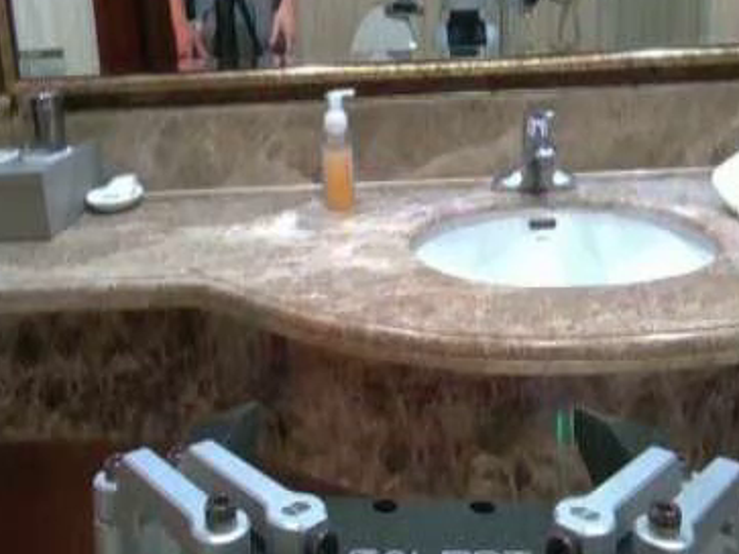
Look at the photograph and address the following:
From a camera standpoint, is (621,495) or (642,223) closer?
(621,495)

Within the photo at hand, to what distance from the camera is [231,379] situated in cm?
100.6

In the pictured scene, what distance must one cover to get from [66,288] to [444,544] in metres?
0.964

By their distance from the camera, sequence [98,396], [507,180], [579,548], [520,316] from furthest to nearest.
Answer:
1. [507,180]
2. [98,396]
3. [520,316]
4. [579,548]

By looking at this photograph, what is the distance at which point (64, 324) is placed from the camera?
1.024 meters

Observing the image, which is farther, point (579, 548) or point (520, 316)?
point (520, 316)

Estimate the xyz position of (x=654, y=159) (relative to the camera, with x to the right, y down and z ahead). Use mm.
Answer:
(549, -170, 1241)

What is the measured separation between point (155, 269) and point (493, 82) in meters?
0.653

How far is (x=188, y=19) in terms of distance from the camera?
214.9 centimetres

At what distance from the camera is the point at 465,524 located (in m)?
0.138

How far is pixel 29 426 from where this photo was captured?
42.61 inches

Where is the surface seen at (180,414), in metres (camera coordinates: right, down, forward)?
(-0.295, 0.159, 1.053)

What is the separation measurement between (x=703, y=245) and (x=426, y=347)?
0.492 meters

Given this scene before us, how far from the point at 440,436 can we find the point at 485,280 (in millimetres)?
209

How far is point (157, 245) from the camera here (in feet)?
3.542

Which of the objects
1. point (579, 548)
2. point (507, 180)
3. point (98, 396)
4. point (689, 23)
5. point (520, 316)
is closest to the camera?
point (579, 548)

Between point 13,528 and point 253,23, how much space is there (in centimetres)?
142.1

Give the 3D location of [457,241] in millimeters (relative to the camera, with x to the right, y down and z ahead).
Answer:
(144, -46, 1075)

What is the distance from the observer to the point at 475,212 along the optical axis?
1158mm

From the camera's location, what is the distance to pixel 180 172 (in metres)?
1.306

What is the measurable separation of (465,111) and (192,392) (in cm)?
62.4

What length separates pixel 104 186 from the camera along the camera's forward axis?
1.301 m

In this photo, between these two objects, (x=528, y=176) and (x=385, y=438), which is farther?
(x=528, y=176)
